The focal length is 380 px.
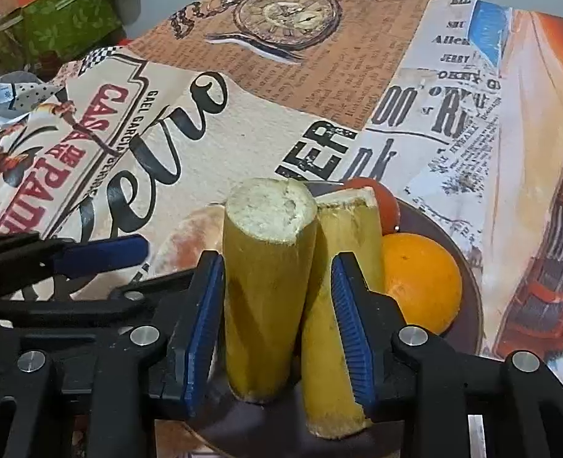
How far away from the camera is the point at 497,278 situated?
21.1 cm

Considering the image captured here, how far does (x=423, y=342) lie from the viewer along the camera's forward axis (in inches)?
3.08

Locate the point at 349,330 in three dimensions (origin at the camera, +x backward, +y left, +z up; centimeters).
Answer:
(-9.3, -1.7, -2.6)

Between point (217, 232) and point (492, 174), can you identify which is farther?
point (492, 174)

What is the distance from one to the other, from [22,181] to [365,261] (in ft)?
1.050

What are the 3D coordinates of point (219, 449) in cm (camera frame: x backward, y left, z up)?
(-15.8, 2.8, -10.6)

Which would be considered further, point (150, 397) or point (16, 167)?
point (16, 167)

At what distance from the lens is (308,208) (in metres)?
0.129

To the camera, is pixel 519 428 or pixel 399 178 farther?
pixel 399 178

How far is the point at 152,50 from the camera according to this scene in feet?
1.370

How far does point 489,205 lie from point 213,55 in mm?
317

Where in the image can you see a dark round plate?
(434,231)

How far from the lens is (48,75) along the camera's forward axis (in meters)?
1.140

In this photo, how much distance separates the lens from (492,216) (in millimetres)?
235

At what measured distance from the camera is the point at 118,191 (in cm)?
29.5

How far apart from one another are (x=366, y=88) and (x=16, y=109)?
1.982ft

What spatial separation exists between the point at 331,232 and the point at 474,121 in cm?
21.7

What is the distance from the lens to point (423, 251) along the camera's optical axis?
0.616 feet
